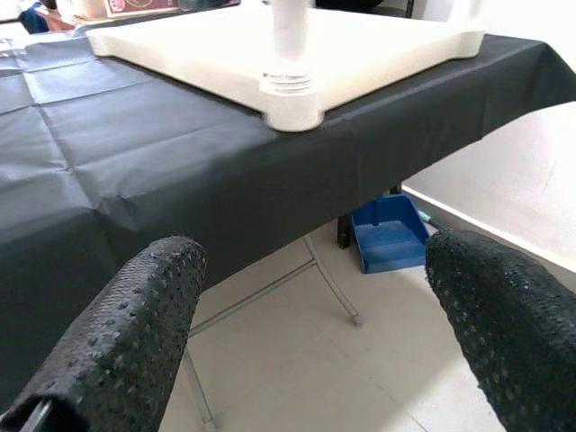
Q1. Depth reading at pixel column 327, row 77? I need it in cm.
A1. About 32.3 centimeters

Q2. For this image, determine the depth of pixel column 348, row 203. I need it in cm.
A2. About 35.9 centimeters

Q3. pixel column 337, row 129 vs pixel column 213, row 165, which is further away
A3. Pixel column 337, row 129

